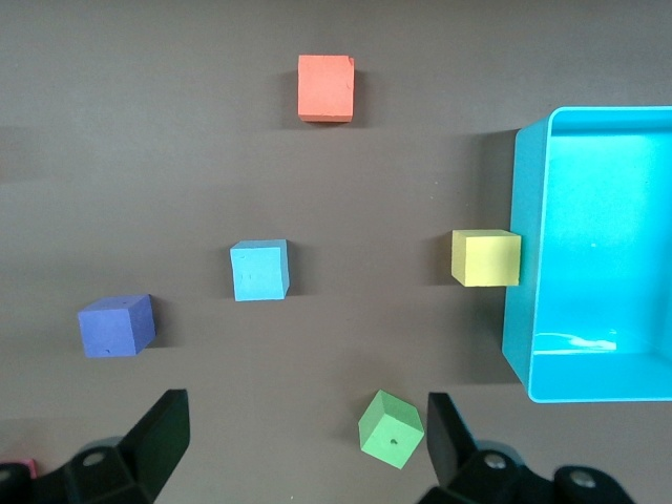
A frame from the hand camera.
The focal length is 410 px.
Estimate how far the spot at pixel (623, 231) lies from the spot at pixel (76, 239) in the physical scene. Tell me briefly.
I get 711 mm.
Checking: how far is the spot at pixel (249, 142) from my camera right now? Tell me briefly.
Looks like 501 mm.
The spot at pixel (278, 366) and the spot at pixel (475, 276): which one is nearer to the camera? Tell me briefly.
The closer one is the spot at pixel (475, 276).
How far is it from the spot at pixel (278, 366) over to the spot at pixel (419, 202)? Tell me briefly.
About 292 mm, straight-line.
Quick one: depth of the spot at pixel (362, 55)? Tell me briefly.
The spot at pixel (362, 55) sits about 483 mm away.
